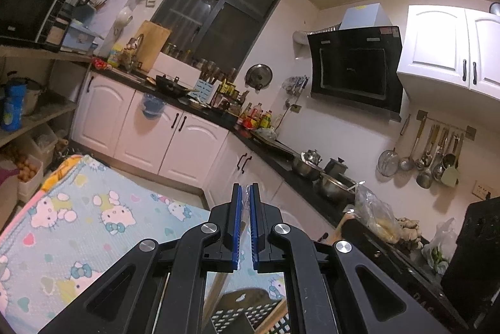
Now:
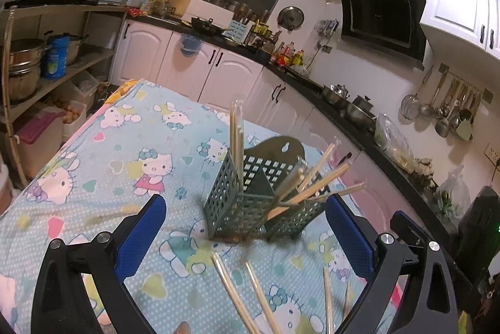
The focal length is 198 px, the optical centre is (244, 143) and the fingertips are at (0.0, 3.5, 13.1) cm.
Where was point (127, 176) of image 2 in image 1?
[59, 299]
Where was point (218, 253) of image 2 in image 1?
out of view
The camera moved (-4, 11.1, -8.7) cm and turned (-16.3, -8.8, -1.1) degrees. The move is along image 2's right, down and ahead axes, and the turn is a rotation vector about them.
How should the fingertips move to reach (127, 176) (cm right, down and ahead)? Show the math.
Match in image 1: (59, 299)
Lens distortion: too large to triangulate
Depth by eye ~ 28.3 cm
Right of the camera ~ -19.3 cm
Down from the camera ~ 5.4 cm
From the fingertips = (right, down, depth) - fingertips = (-19.3, 5.4, 28.3) - (0.0, 3.5, 13.1) = (-19.3, 1.9, 15.2) cm
Between the fingers? no
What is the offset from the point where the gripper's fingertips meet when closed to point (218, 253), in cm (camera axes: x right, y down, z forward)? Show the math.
Match in image 1: out of view, so can't triangulate
Depth by eye ~ 25.1 cm
Right of the camera ~ -3.7 cm
Down from the camera ~ 15.8 cm
From the fingertips = (right, down, depth) - fingertips = (-3.7, 15.8, 25.1) - (0.0, 3.5, 13.1) = (-3.7, 12.3, 12.0) cm
Between the fingers? no
